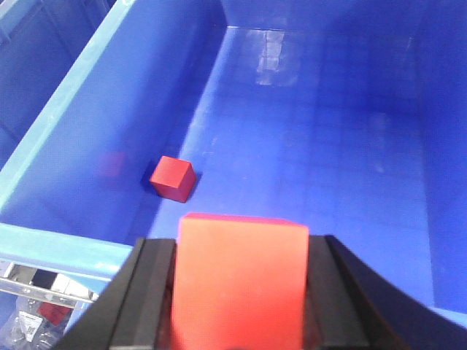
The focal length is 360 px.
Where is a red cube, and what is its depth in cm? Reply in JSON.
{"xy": [174, 178], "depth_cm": 39.6}
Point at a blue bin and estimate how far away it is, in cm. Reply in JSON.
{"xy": [314, 113], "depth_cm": 48.1}
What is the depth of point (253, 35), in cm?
58.5
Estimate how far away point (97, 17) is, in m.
0.519
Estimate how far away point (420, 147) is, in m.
0.436
